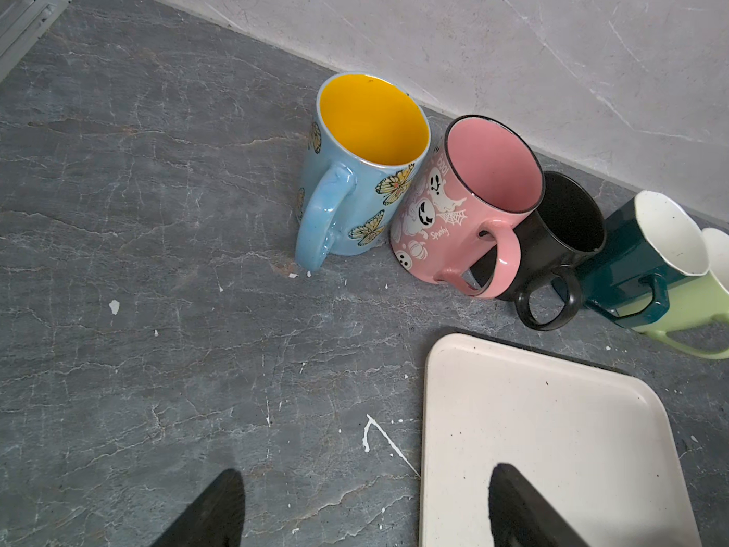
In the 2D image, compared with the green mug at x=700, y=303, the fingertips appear lower.
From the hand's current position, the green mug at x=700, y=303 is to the right.
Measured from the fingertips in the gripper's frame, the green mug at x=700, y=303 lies 32.6 cm right, 7.5 cm down and 23.3 cm forward.
